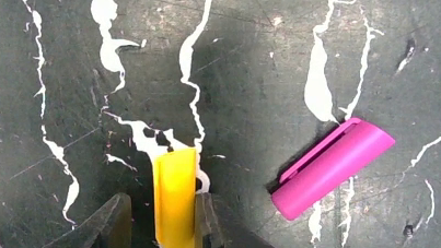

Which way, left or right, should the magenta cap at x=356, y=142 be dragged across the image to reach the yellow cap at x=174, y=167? left
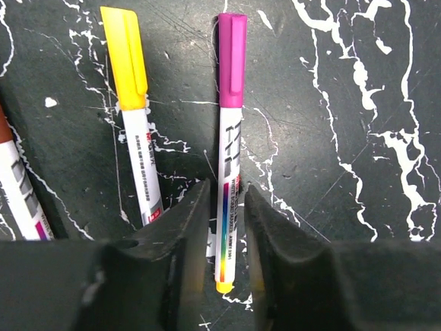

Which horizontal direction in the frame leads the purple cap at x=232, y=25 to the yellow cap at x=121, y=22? left
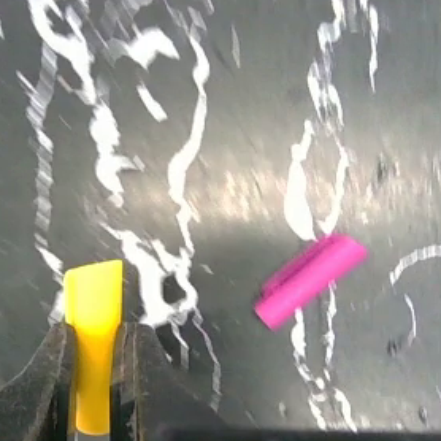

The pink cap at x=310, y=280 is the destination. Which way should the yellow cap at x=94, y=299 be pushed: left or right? right
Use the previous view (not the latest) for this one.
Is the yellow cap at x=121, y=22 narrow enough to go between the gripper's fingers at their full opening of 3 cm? yep
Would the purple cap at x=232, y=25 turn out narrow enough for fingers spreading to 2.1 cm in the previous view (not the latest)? yep
